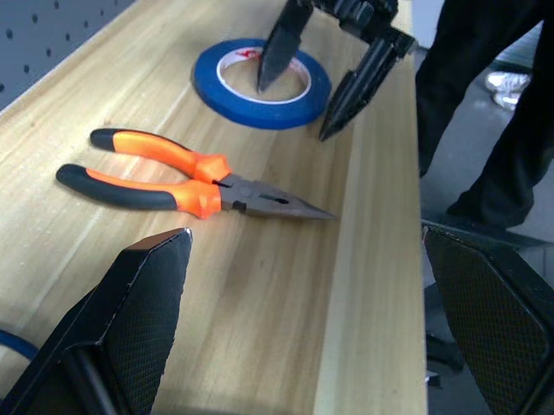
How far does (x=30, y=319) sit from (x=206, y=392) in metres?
0.090

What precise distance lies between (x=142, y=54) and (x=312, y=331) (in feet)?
0.870

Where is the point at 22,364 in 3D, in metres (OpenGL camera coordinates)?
(-0.111, -0.067, -0.146)

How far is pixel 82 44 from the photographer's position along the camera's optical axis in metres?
0.283

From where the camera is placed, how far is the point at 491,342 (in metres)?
0.069

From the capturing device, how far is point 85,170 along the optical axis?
0.197 metres

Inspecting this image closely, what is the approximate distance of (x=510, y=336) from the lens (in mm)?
64

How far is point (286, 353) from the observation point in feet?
0.554

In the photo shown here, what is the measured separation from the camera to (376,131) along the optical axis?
279mm

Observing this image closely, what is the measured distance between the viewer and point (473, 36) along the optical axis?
29.90 inches

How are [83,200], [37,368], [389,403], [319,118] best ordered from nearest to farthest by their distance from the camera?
[37,368] → [389,403] → [83,200] → [319,118]

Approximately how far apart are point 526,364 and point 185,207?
0.573ft

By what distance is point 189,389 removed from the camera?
6.02 inches

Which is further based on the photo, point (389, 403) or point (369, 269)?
point (369, 269)

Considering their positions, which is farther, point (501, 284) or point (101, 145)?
point (101, 145)

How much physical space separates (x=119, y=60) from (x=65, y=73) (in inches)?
1.68

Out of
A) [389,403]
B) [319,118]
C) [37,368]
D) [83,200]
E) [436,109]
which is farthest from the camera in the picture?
[436,109]

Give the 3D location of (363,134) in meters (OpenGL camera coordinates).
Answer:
(0.071, 0.061, -0.276)

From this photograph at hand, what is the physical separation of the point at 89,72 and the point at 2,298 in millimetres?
184

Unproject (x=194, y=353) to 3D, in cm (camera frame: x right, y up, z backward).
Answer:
(-3.9, -6.9, -16.2)

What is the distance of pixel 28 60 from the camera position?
0.235 meters

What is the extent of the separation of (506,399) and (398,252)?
15.0 cm

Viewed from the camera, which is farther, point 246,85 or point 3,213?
point 246,85
